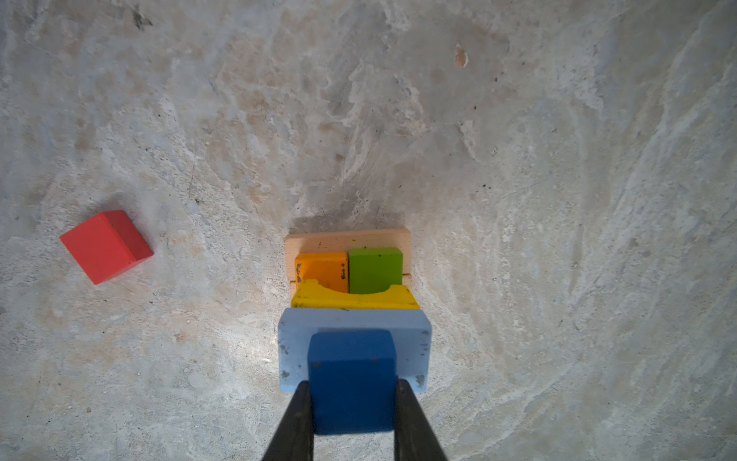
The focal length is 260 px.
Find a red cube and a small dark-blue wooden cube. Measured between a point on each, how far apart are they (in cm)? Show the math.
Red cube: pixel (106, 244), depth: about 14.7 cm
Small dark-blue wooden cube: pixel (351, 359), depth: about 8.4 cm
Offset across the image: about 14.5 cm
Depth offset = 14.7 - 8.4 = 6.3 cm
Total distance = sqrt(offset across the image^2 + depth offset^2) = sqrt(14.5^2 + 6.3^2) = 15.8 cm
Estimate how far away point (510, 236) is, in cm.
17.2
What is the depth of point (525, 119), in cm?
15.7
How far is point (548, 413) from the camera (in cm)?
20.4
